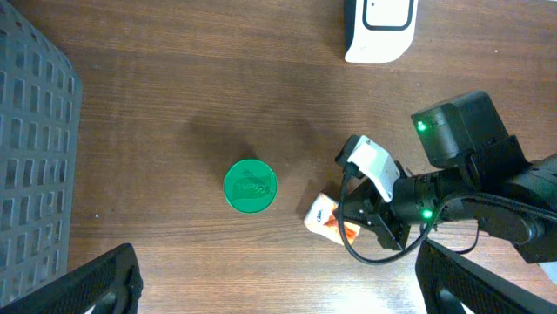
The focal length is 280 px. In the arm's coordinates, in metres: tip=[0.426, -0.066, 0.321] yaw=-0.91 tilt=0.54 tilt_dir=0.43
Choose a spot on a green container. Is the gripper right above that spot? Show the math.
Green container: at (250, 186)
Going straight down, the gripper lands at: (249, 198)
Error right in the image ≈ 0.000 m
Error up in the image ≈ 0.015 m
Image right, in the arm's axes = (cos(yaw), sin(yaw)) = (cos(-0.91), sin(-0.91)) = (0.614, -0.790)
Image up, in the arm's axes = (-sin(yaw), cos(yaw)) = (0.790, 0.614)
Move = error right × image right + error up × image up = 0.000 × (0.614, -0.790) + 0.015 × (0.790, 0.614) = (0.012, 0.009) m
New position = tip + move = (0.426, -0.066) + (0.012, 0.009) = (0.438, -0.057) m
Distance to move = √(0.012² + 0.009²) = 0.015 m
Lined up (within 0.02 m)? 0.015 < 0.02, so yes
